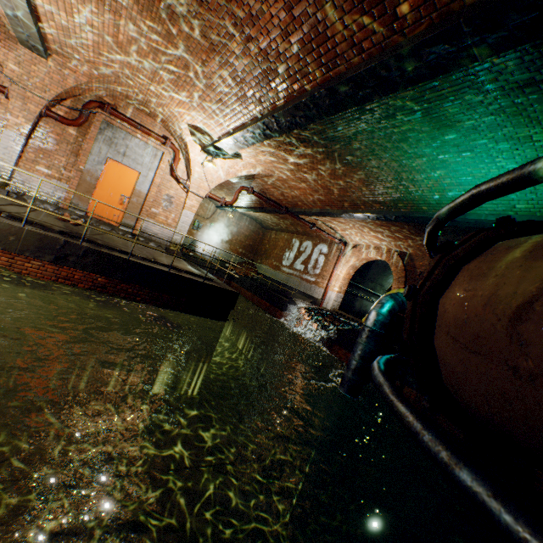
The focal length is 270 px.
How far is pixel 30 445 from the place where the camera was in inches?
265

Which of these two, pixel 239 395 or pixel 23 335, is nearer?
pixel 23 335

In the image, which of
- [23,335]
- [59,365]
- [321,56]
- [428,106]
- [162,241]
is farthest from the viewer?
[162,241]

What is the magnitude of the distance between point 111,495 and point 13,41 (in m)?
11.6

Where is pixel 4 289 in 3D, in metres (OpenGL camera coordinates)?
(-6.81, -0.47, -6.93)

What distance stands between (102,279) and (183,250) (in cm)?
1250

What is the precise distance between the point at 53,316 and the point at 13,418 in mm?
2673

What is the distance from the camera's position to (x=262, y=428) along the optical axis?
11.4 metres

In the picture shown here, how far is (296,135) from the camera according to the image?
654cm

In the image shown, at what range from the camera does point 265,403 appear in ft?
42.7

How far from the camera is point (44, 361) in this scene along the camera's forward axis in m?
7.69

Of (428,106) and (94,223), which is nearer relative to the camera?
(428,106)

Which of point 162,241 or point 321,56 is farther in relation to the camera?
point 162,241

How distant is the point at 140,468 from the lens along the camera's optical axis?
24.4ft

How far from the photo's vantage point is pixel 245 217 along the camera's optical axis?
23.3 m

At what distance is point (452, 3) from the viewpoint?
2.74 m

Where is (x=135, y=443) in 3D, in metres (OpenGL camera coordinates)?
(-4.04, -5.09, -8.05)

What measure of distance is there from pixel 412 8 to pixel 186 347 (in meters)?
10.0

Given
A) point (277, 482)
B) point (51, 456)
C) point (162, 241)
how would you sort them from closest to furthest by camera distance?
1. point (51, 456)
2. point (277, 482)
3. point (162, 241)

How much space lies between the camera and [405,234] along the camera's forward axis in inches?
453

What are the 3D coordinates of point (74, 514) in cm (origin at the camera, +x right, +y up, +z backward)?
(-432, -533, -595)

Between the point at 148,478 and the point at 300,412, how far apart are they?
6.85m

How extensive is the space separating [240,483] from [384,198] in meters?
9.88
